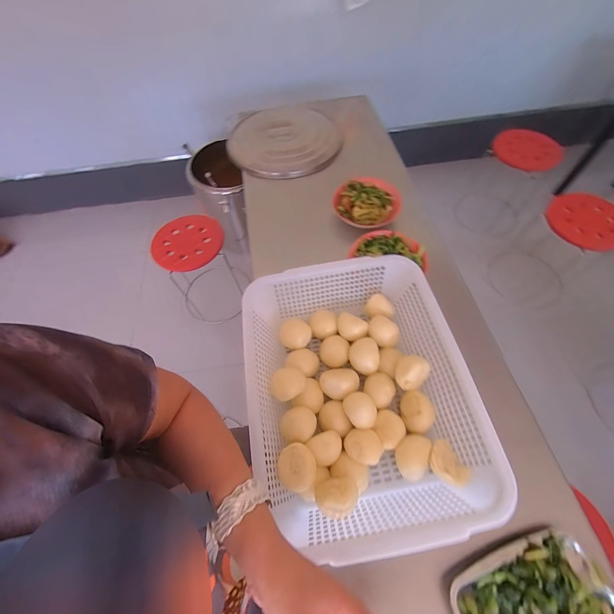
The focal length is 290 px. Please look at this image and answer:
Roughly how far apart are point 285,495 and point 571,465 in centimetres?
147.9

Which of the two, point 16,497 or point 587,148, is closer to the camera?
point 16,497

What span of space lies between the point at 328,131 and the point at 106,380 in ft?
3.424

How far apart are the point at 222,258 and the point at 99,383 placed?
1520 mm

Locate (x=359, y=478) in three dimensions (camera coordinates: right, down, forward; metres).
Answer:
(0.089, 0.293, 0.490)

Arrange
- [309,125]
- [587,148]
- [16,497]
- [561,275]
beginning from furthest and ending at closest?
[587,148]
[561,275]
[309,125]
[16,497]

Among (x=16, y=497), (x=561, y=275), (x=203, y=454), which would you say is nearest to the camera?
(x=16, y=497)

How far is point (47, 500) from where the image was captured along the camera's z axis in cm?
14.6

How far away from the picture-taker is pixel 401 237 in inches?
30.37

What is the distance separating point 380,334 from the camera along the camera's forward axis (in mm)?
617

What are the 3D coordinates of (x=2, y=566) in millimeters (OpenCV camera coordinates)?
(-135, 115, 127)

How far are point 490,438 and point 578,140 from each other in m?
2.293

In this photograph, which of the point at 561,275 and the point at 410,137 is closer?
the point at 561,275

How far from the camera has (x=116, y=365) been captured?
22.5cm

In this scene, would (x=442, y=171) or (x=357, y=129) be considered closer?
(x=357, y=129)

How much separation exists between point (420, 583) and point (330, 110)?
155.3 cm

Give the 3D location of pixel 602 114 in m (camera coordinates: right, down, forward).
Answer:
(1.701, -1.109, 1.651)

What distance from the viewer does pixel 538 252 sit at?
1.455 m

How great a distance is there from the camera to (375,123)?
1448mm

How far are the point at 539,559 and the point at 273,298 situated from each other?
0.625m

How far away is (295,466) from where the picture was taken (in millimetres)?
464

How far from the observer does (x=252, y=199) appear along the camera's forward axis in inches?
42.29

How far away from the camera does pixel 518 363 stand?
1.497m
